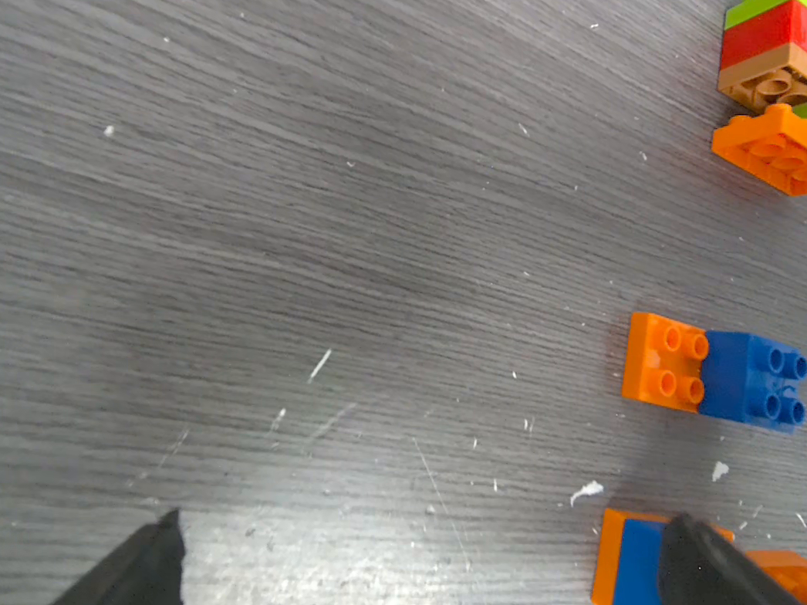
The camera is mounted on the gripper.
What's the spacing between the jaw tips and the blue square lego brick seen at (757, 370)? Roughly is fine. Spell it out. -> Sixteen centimetres
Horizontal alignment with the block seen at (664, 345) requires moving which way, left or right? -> Right
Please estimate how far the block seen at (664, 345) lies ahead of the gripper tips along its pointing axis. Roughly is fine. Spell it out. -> Ten centimetres
